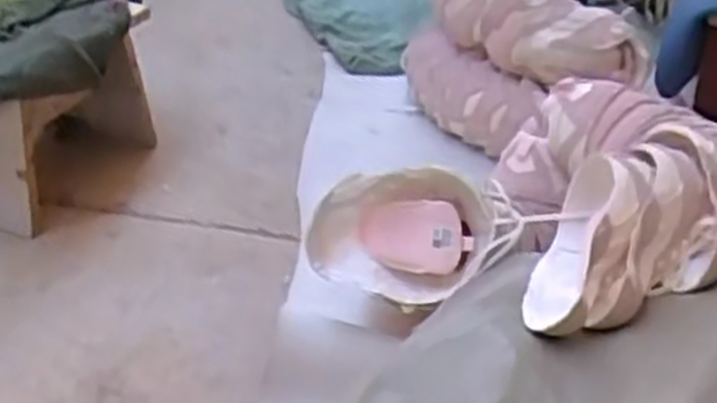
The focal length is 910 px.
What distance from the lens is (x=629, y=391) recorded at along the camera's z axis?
29.53 inches

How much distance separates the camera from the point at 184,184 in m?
1.459

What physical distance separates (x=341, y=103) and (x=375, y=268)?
798 millimetres

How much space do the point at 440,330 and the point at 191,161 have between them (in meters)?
0.762

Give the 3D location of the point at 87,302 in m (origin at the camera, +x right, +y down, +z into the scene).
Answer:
(-0.353, 0.132, 1.202)

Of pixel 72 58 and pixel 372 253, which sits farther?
pixel 72 58

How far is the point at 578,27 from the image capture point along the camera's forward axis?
1522mm

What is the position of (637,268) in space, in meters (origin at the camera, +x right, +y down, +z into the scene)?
(0.264, 0.063, 0.849)

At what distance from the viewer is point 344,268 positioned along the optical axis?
3.332ft

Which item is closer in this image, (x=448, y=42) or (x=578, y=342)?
(x=578, y=342)

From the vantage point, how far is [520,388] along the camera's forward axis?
2.463ft

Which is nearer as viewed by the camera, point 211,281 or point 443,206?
point 443,206

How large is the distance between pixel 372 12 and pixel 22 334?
134.8 centimetres

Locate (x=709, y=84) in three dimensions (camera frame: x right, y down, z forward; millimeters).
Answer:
(591, -197, 1516)

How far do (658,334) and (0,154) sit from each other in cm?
95.9

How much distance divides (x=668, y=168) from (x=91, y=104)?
3.318ft

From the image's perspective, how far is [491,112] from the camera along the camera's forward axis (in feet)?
5.016

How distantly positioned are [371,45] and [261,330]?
1017mm

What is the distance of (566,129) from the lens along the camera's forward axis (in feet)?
3.666

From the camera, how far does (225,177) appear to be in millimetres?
1474

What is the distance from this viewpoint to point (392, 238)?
103.7cm

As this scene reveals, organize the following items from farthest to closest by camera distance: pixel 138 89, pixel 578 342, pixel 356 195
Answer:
1. pixel 138 89
2. pixel 356 195
3. pixel 578 342

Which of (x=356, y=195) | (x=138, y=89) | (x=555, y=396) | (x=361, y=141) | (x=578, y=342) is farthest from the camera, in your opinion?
(x=361, y=141)
